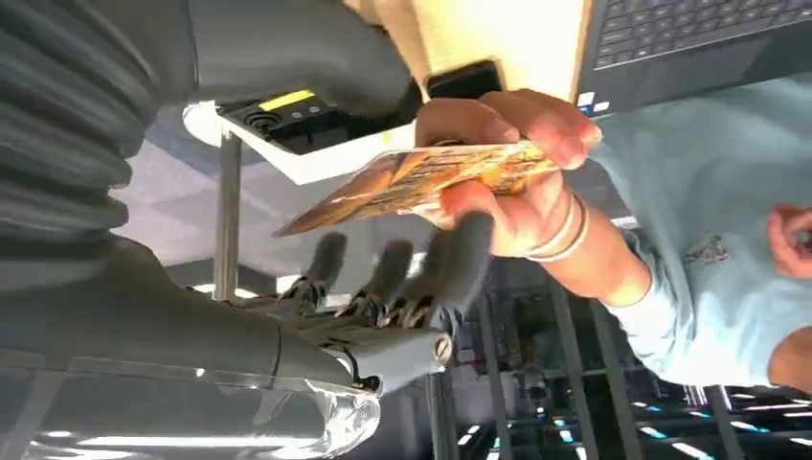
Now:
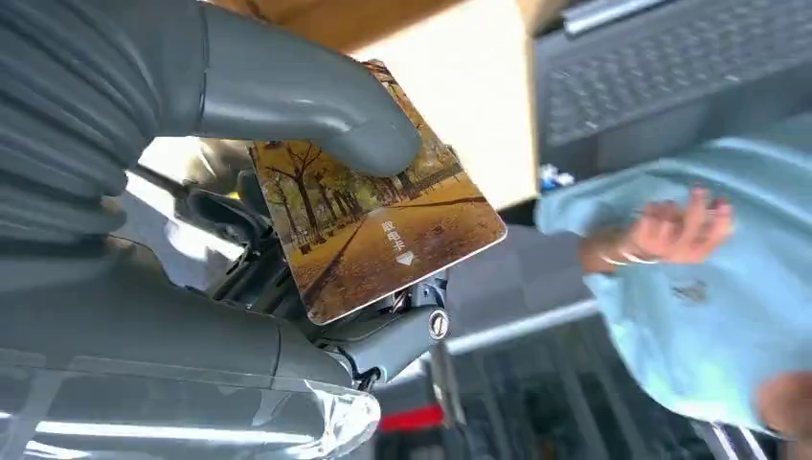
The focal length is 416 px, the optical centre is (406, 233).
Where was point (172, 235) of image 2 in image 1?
[187, 120]
